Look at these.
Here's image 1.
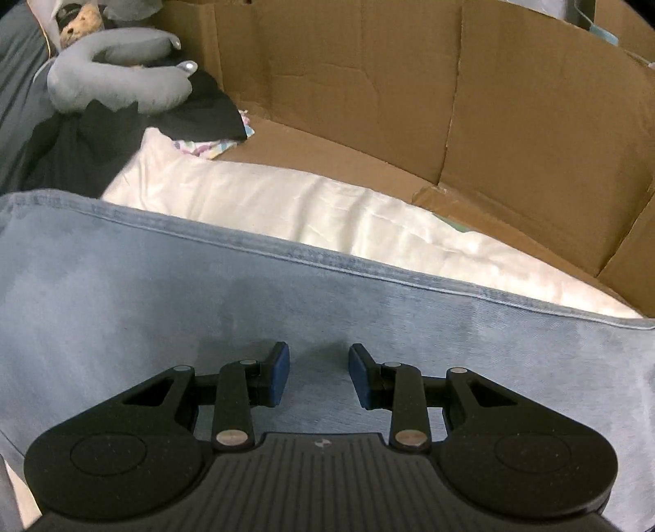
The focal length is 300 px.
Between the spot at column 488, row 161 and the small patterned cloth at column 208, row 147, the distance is 34.6 cm.
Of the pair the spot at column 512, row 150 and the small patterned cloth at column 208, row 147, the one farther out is the small patterned cloth at column 208, row 147.
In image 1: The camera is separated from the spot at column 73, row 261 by 22.3 cm.
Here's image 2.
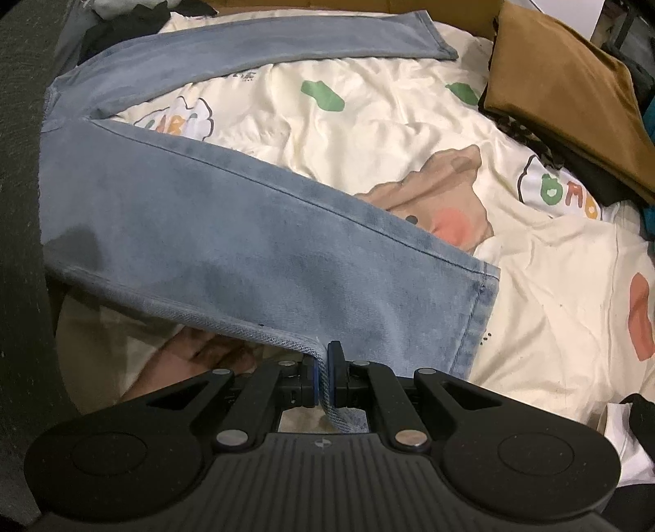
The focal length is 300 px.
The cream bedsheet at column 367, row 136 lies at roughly 30.7 cm from the camera.
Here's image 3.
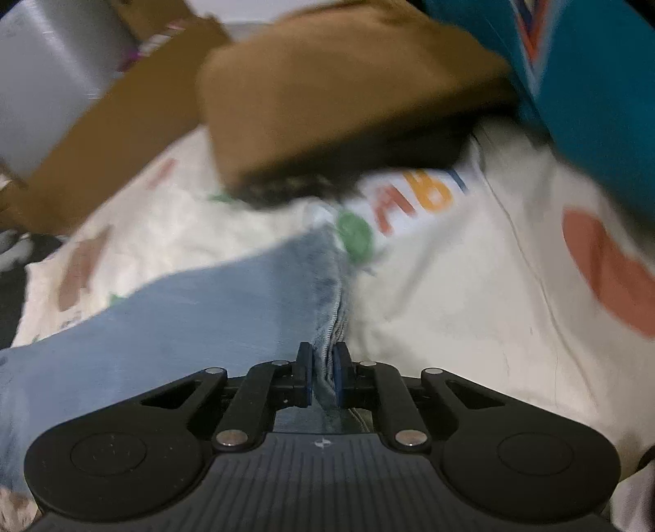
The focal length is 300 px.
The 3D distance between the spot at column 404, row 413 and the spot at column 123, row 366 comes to 27.6 cm.
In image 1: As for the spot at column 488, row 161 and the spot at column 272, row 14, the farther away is the spot at column 272, row 14.
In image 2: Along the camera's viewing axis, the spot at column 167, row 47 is 44.8 cm out.
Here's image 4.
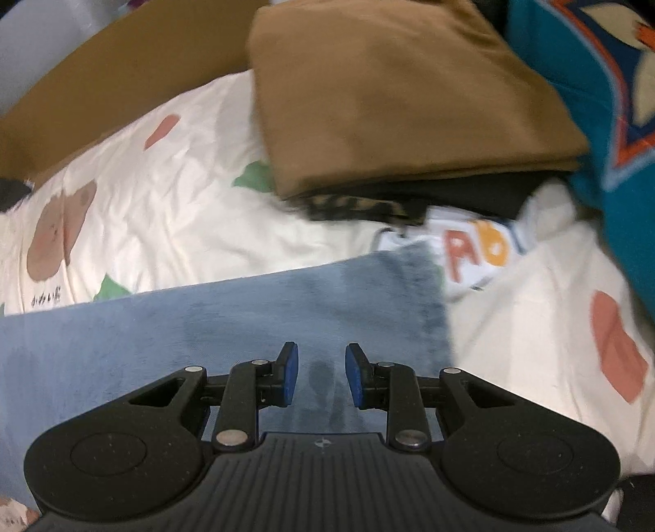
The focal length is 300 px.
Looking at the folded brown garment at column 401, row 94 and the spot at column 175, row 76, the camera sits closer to the folded brown garment at column 401, row 94.
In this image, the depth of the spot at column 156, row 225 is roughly 28.4 cm.
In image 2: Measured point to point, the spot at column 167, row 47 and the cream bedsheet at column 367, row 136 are 50.5 cm apart.
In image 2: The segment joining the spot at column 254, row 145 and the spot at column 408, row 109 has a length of 19.2 cm.
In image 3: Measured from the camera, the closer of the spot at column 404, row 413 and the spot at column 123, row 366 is the spot at column 404, row 413.
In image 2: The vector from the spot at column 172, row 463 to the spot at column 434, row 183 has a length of 29.1 cm.
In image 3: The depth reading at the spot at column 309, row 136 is 22.2 cm.
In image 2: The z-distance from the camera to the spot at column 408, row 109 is 32.8 cm.
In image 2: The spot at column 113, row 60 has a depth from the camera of 44.3 cm.
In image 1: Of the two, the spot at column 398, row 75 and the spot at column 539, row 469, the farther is the spot at column 398, row 75.
